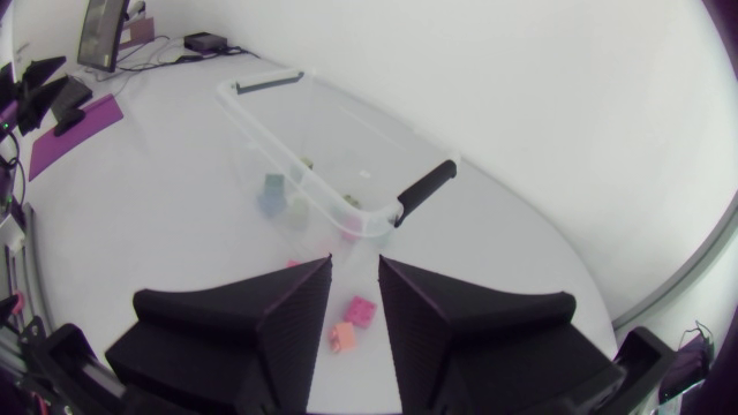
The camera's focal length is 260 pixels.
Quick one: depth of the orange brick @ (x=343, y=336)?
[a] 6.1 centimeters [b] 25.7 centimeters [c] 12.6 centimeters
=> b
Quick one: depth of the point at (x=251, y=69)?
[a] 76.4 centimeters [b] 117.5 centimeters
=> a
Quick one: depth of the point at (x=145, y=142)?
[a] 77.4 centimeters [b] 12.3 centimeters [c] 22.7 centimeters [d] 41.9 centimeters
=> d
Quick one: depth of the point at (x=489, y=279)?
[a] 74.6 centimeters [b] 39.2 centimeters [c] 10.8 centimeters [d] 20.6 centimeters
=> b
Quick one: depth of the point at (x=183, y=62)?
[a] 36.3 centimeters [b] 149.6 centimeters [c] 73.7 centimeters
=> c
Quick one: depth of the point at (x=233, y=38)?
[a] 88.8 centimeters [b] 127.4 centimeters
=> a
